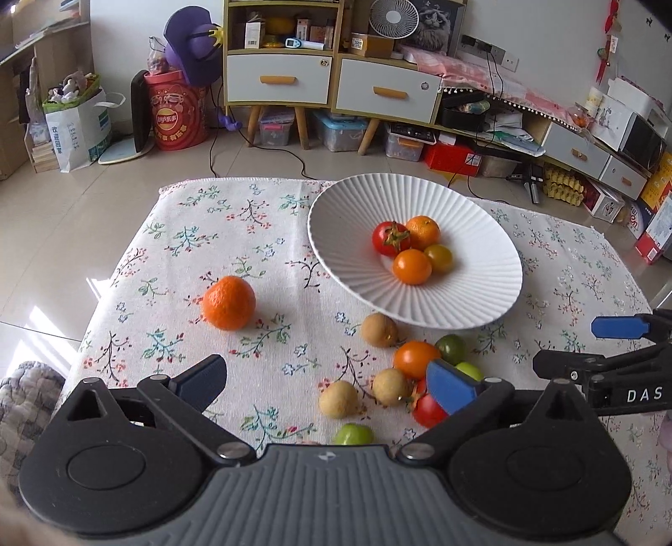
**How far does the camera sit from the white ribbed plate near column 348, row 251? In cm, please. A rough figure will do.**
The camera is separated from the white ribbed plate near column 348, row 251 by 27 cm.

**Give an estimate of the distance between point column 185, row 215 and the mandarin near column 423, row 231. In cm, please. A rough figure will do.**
The vector from point column 185, row 215 to the mandarin near column 423, row 231 has a length of 26 cm.

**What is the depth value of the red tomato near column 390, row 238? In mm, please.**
In this image, the depth of the red tomato near column 390, row 238 is roughly 273 mm.

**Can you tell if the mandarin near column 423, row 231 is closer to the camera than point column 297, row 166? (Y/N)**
Y

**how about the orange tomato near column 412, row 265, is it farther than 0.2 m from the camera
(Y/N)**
Y

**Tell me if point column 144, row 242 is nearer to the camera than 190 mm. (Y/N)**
N

